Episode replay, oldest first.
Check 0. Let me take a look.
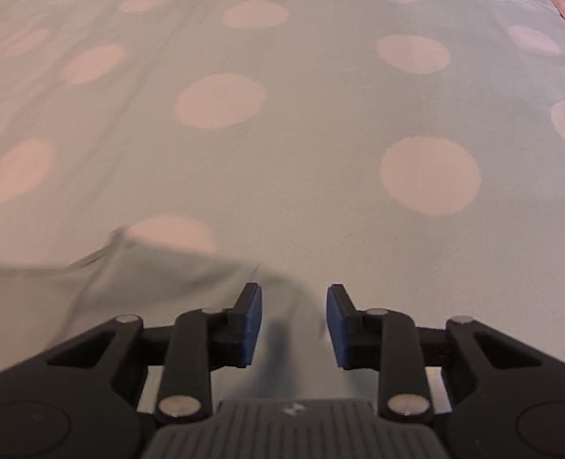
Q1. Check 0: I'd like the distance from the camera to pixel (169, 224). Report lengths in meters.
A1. 0.235 m

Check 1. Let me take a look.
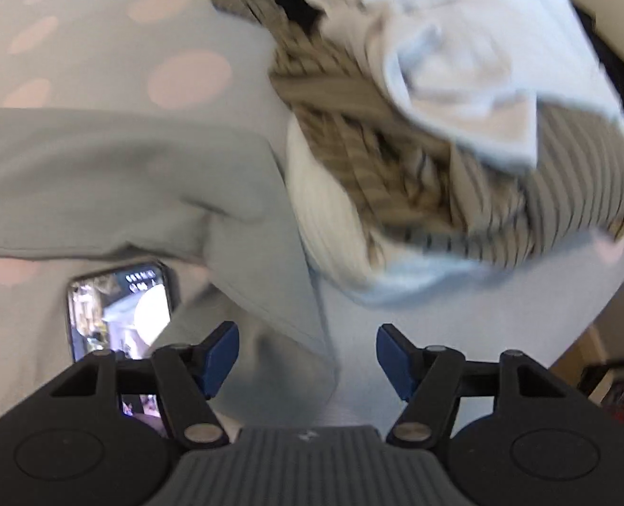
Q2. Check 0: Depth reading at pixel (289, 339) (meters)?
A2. 0.194 m

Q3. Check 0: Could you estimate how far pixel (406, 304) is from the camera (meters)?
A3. 0.200 m

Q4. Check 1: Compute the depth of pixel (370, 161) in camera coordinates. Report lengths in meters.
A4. 0.191 m

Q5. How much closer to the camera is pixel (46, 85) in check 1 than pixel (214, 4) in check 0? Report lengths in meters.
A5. 0.154 m

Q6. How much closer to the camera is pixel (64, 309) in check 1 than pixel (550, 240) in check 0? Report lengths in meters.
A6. 0.030 m

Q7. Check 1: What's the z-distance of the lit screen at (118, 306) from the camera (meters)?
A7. 0.185 m

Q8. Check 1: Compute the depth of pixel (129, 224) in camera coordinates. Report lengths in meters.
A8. 0.205 m

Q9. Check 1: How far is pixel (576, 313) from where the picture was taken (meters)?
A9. 0.228 m

